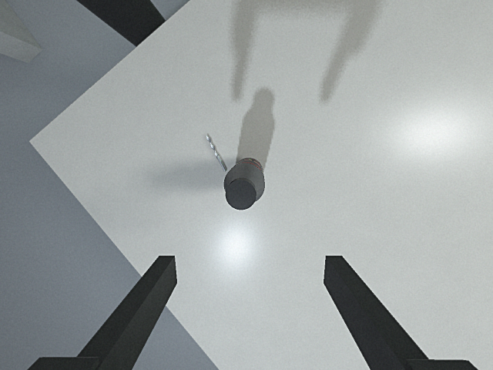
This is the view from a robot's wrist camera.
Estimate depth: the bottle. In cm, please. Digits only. 18.4
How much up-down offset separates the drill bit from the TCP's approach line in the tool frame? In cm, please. up: 7.2
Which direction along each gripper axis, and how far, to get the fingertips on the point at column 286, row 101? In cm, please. right: 5.9, up: 15.5, forward: 20.2
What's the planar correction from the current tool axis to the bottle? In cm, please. left: 0.6, up: 4.7
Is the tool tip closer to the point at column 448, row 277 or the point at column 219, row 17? point at column 219, row 17
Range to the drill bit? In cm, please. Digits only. 32.5
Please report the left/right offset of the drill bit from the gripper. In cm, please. left: 5.5
